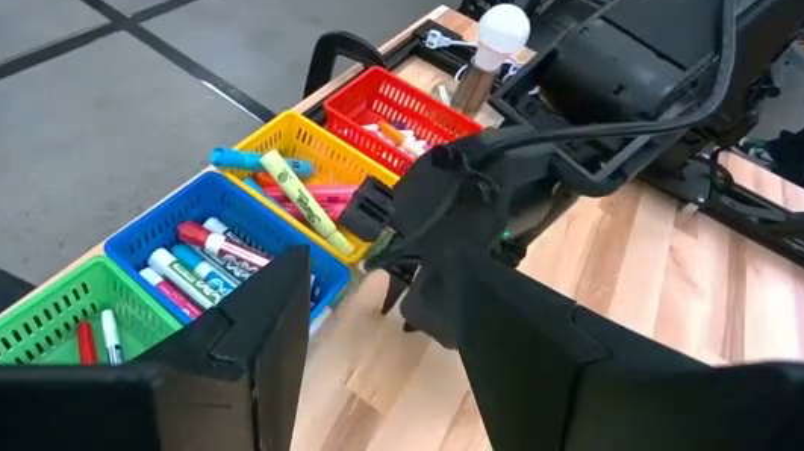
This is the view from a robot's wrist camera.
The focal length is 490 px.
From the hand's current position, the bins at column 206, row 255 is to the left.
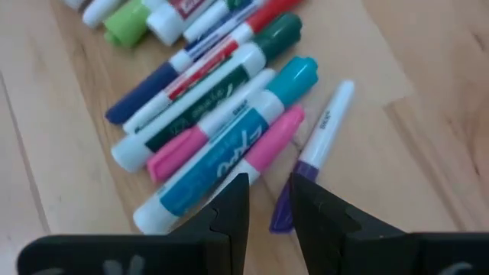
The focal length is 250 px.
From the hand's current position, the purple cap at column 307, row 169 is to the right.
